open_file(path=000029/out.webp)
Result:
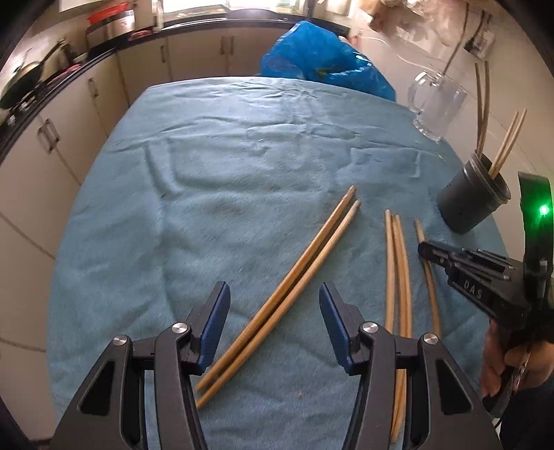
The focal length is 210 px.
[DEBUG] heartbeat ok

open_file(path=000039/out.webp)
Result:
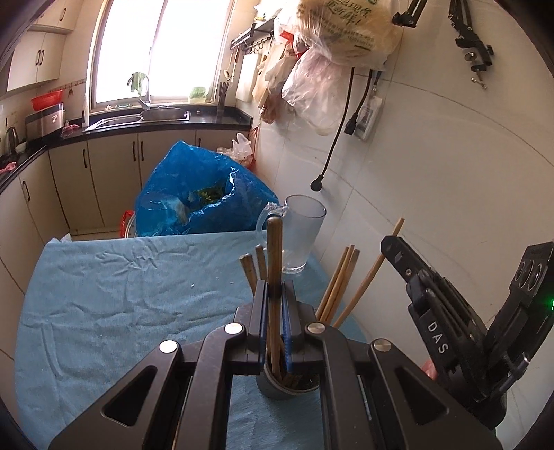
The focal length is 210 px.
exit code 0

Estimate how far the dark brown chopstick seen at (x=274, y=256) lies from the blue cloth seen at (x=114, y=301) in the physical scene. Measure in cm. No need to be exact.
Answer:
36 cm
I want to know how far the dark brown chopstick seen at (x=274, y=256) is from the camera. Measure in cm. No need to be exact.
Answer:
Close to 11 cm.
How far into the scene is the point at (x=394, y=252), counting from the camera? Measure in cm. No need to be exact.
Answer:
It's roughly 15 cm from the lens.
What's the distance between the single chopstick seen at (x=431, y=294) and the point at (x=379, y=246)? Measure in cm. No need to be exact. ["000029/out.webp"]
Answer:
8 cm or so.
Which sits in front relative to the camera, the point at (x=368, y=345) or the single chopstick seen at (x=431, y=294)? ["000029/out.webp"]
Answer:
The point at (x=368, y=345) is nearer the lens.
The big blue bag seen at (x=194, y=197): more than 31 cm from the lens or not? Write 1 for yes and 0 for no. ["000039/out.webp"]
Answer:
1
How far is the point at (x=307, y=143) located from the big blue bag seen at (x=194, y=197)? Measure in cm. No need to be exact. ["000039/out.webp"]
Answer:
Estimated: 44 cm.
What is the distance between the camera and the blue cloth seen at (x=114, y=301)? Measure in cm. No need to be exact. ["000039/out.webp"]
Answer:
It's 29 cm away.
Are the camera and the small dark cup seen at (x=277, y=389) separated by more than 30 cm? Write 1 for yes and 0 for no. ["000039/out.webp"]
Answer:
0
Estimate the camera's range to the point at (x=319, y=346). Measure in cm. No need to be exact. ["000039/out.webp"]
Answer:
Around 7 cm.
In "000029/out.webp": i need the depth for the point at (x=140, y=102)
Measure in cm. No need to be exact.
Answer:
I'd say 28 cm.
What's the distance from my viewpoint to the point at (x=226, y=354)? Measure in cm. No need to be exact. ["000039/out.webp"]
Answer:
Around 7 cm.
